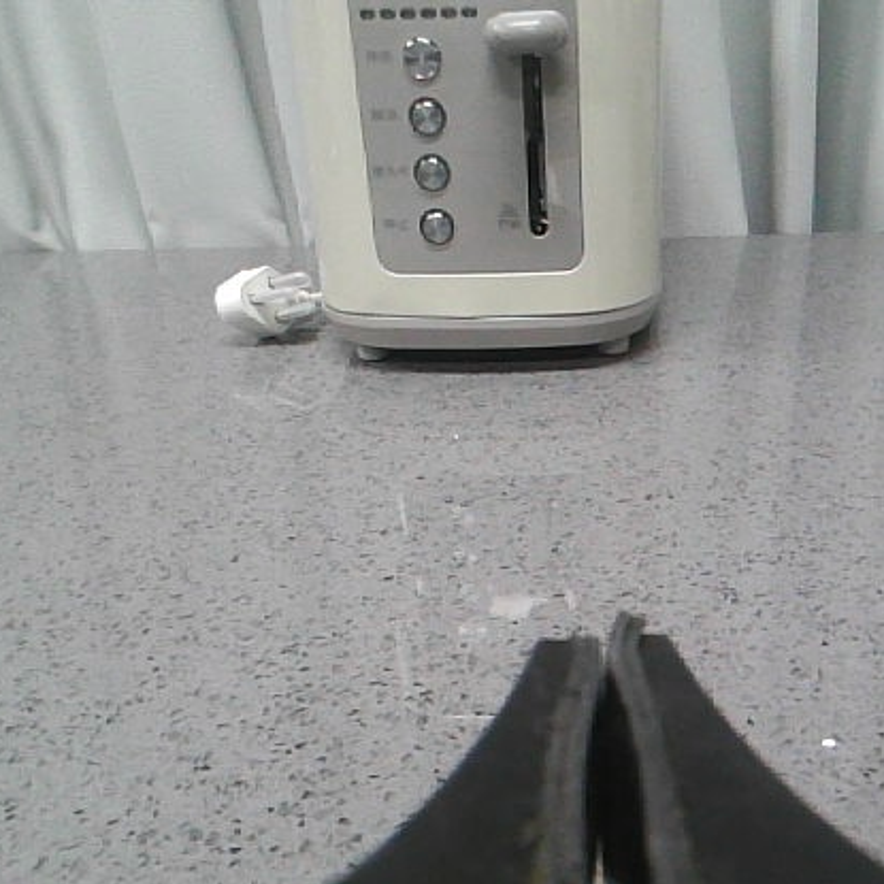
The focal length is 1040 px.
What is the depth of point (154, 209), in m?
0.665
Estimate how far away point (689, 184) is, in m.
0.665
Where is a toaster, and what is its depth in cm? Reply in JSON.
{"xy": [482, 133], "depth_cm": 40.0}
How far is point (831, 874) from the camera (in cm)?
7.2
